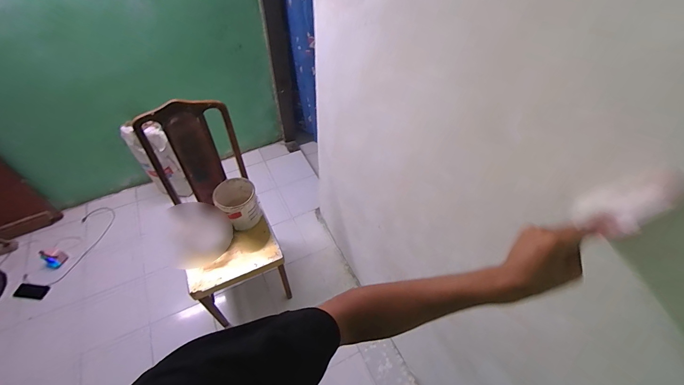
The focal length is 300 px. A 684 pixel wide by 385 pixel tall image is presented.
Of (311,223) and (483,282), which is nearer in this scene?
(483,282)

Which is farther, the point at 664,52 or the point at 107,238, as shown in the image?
the point at 107,238

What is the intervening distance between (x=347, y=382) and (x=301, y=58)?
181.8cm

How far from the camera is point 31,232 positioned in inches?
81.73

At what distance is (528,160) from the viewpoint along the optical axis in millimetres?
521

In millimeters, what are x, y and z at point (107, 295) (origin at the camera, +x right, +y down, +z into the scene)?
(-1365, 602, 1772)

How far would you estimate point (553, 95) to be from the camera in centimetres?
45.7

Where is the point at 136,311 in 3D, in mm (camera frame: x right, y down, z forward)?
(-1216, 706, 1799)

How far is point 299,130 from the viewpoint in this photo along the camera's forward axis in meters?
2.410

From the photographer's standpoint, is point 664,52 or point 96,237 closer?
point 664,52

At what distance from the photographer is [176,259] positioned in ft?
5.875

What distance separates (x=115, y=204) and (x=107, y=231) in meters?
0.219

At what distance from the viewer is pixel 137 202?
2047 mm

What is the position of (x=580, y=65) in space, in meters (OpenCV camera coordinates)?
(0.327, -0.174, 0.417)

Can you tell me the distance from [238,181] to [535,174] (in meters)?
1.250

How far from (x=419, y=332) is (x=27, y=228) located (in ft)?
8.434

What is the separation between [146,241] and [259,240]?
2.907 feet

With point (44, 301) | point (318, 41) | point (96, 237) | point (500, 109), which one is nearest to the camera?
point (500, 109)

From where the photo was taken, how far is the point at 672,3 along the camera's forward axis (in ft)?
1.098

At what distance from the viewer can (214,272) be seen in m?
1.341

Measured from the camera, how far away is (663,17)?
0.343m

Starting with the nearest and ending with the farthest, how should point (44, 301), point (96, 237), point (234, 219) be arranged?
point (234, 219), point (44, 301), point (96, 237)

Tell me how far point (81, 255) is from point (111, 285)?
328 mm
